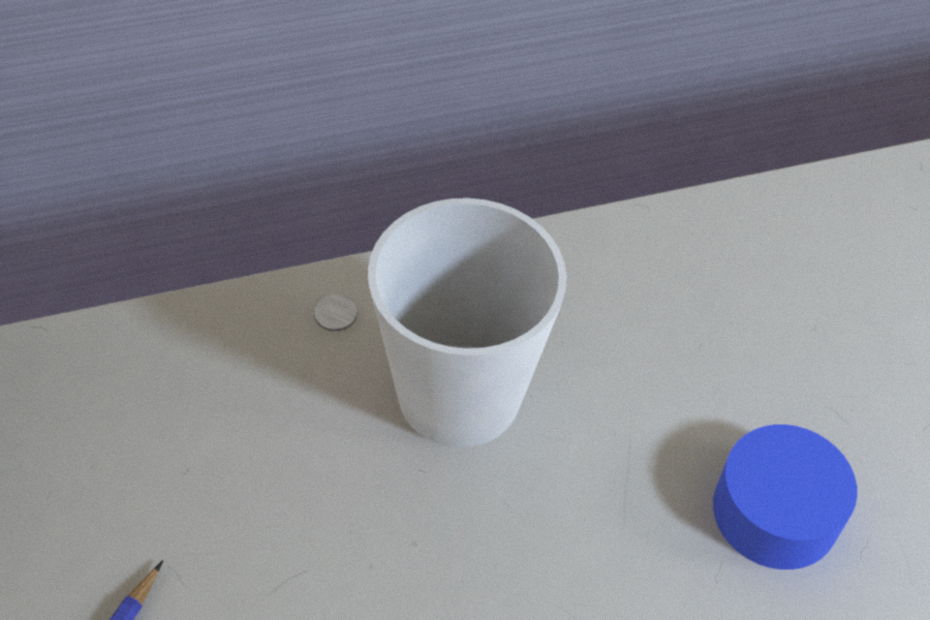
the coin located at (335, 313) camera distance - 59.1cm
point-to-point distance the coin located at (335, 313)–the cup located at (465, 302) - 6.6cm
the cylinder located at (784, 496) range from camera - 51.6cm
